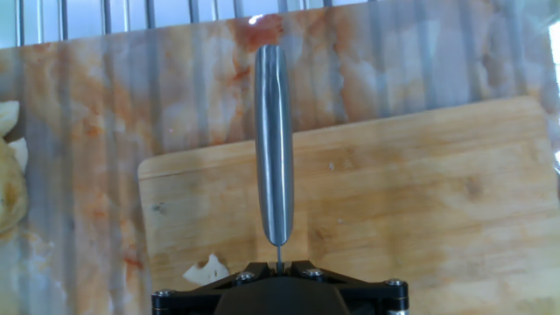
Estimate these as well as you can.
The point at column 236, row 17: less than 20 inches from camera?
a. No
b. Yes
-> b
The point at column 45, row 37: less than 20 inches from camera?
a. No
b. Yes
-> b
The point at column 440, row 171: less than 28 inches from camera?
a. No
b. Yes
-> b
The point at column 402, row 56: less than 30 inches from camera?
a. Yes
b. No
-> a
The point at column 192, row 108: less than 30 inches from camera?
a. Yes
b. No
-> a
The point at column 5, row 180: less than 20 inches from camera?
a. No
b. Yes
-> b
How far does the point at column 440, row 171 sit from the point at column 151, row 164?
a. 18 inches
b. 9 inches
-> b
Give me the depth of the point at column 151, row 164.
a. 7 inches
b. 13 inches
-> b
